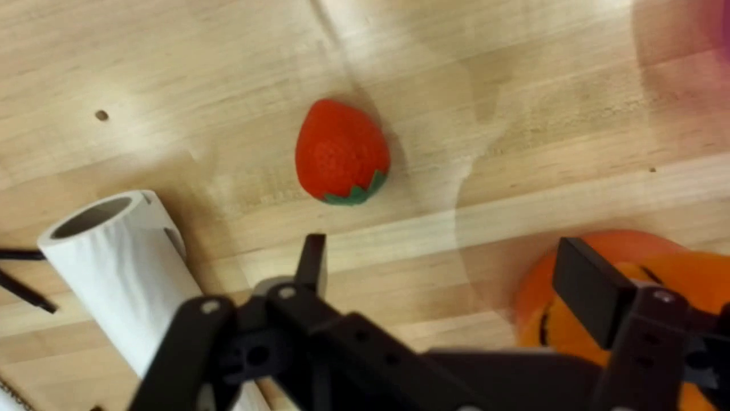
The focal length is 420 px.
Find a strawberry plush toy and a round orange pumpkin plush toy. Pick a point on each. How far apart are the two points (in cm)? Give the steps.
Strawberry plush toy: pixel (343, 156), depth ≈ 17.7 cm
Round orange pumpkin plush toy: pixel (561, 330), depth ≈ 16.8 cm
Offset in the image plane ≈ 11.3 cm
Depth offset = 17.7 - 16.8 = 0.9 cm
Distance = √(offset in the image plane² + depth offset²) = √(11.3² + 0.9²) = 11.3 cm
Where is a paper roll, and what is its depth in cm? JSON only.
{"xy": [112, 247], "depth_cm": 20.9}
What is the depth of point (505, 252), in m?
0.24
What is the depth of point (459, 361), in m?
0.09
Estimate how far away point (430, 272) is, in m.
0.25
